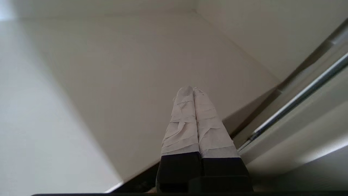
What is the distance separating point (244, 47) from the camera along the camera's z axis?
25.23 inches

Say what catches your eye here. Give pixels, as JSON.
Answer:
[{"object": "plain white panel", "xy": [130, 81]}]

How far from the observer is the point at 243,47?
2.108ft
